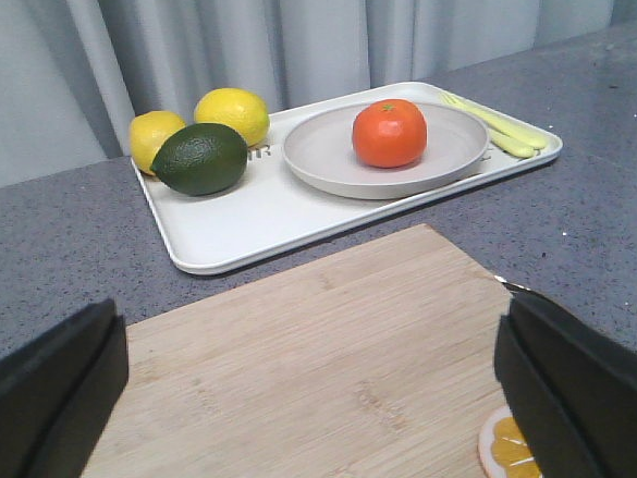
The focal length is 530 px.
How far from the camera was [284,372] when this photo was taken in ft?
0.970

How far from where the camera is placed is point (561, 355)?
8.1 centimetres

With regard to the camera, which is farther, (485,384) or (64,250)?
(64,250)

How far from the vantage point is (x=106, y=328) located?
3.62 inches

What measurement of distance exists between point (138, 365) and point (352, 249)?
16.2 cm

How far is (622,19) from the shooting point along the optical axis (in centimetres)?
91.1

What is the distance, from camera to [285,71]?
68.5 cm

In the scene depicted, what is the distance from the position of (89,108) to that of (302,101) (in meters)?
0.265

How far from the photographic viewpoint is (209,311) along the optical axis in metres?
0.342

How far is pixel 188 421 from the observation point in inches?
10.79

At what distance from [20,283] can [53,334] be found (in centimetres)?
38.1

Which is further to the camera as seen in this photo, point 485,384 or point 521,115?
point 521,115

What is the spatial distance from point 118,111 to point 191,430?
42.7 cm

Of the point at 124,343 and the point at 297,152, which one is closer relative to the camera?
the point at 124,343

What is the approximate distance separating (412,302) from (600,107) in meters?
0.414

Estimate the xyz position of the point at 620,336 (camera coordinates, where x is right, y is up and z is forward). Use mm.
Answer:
(173, -56, 315)

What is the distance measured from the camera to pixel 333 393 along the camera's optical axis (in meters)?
0.281

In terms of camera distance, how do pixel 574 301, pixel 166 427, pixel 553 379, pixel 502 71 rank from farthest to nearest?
pixel 502 71 > pixel 574 301 > pixel 166 427 > pixel 553 379

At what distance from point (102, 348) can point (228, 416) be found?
0.647 ft

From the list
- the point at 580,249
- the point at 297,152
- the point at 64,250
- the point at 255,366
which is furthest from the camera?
the point at 297,152

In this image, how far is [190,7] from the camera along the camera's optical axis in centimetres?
60.1

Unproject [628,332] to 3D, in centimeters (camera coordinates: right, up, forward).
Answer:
(17.9, -5.4, 31.7)

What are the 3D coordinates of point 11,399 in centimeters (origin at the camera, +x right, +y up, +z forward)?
(-3.8, -2.0, 6.7)
